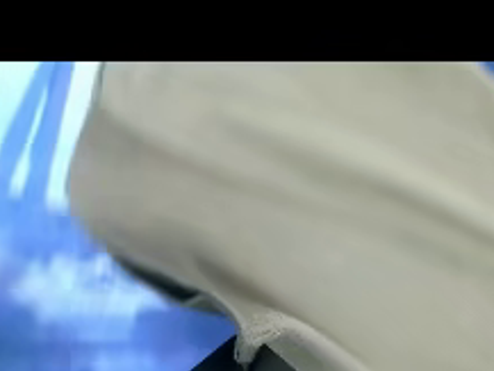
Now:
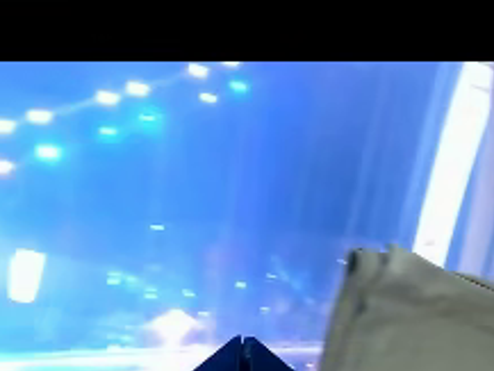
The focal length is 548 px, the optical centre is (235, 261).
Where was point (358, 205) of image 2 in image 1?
out of view
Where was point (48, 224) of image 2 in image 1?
out of view
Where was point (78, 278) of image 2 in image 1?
out of view
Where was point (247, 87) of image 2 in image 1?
out of view
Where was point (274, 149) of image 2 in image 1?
out of view
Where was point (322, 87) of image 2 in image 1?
out of view
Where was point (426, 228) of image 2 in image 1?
out of view
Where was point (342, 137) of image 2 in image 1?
out of view
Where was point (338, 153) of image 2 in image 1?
out of view
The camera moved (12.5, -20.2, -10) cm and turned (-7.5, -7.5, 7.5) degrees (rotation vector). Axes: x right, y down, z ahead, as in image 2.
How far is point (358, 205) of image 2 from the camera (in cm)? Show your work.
Same point in image 1: out of view, so can't triangulate
Estimated depth ≈ 42.9 cm
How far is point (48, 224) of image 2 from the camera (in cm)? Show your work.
Same point in image 1: out of view, so can't triangulate
Estimated depth ≈ 34.4 cm
